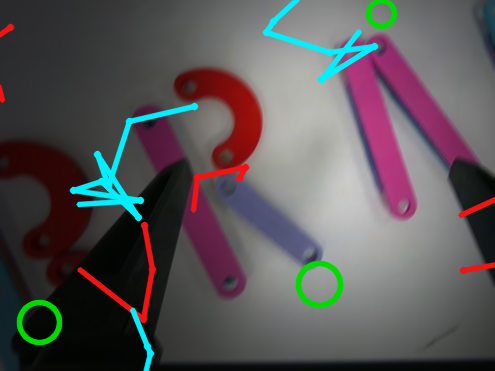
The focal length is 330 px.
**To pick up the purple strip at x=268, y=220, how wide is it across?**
Around 0.018 m, I'd say.

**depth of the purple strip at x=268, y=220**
I'd say 0.220 m.

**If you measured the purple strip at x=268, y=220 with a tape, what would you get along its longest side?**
0.087 m end to end.

